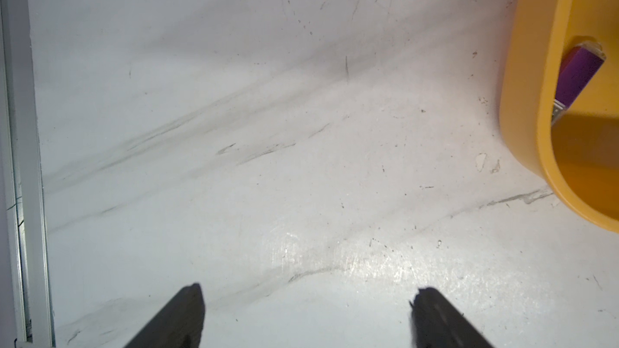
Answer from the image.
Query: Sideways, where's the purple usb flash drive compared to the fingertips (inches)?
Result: Right: 6.3 in
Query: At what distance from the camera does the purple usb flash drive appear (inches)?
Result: 6.8 in
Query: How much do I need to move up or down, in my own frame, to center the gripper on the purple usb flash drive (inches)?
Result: Up: 1.9 in
